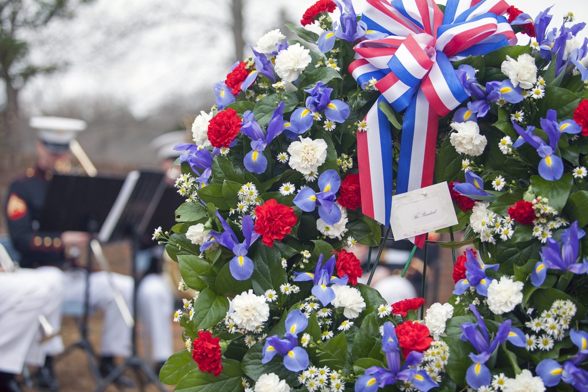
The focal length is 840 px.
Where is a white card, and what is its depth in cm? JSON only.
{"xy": [422, 211], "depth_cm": 144.1}
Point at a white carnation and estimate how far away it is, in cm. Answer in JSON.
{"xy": [249, 310], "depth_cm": 137.7}
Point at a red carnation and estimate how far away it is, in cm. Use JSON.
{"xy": [274, 221], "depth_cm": 138.9}
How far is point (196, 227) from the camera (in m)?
1.433
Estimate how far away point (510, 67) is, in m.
1.373
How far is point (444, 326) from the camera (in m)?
1.358
